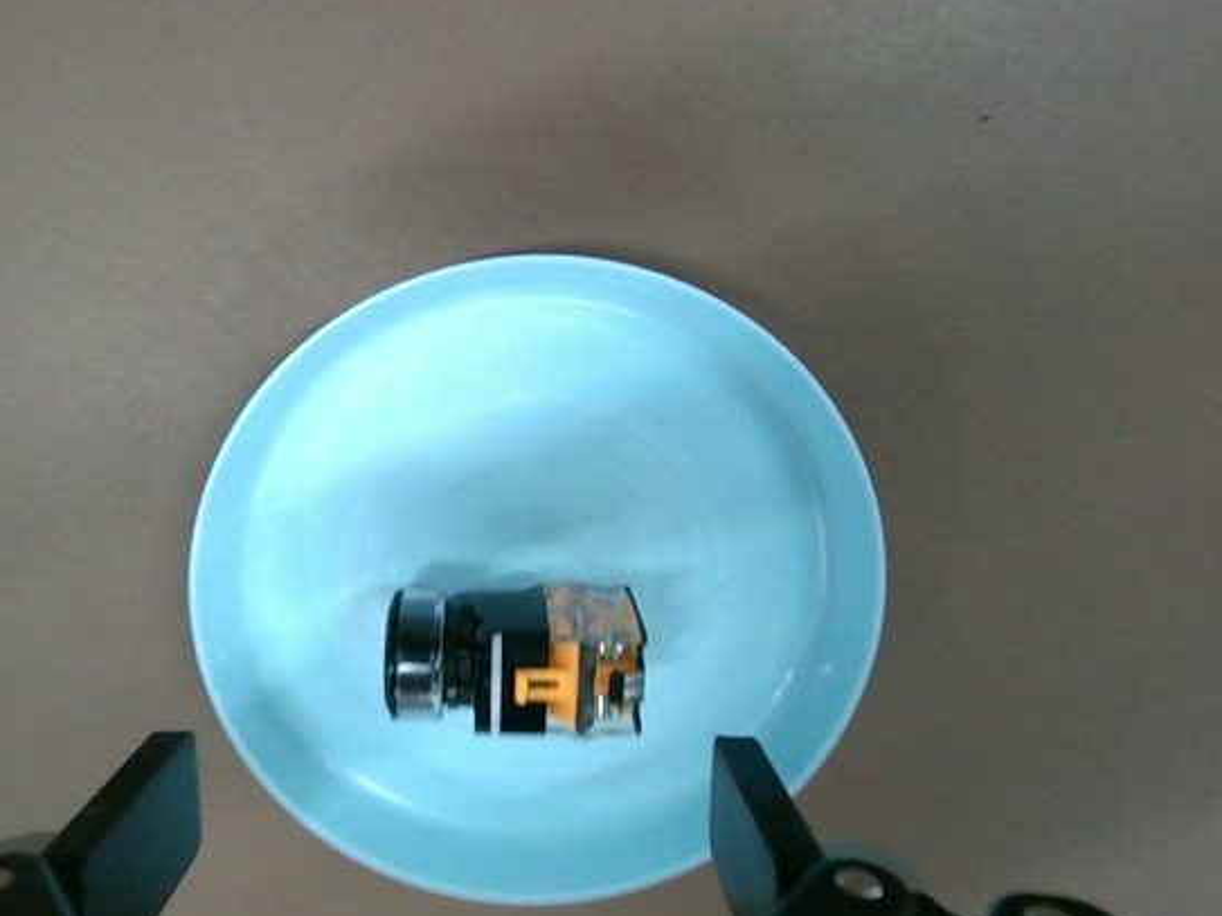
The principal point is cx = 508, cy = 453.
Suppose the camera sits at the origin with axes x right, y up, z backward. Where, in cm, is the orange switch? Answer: (0.2, -5.2, -21.8)
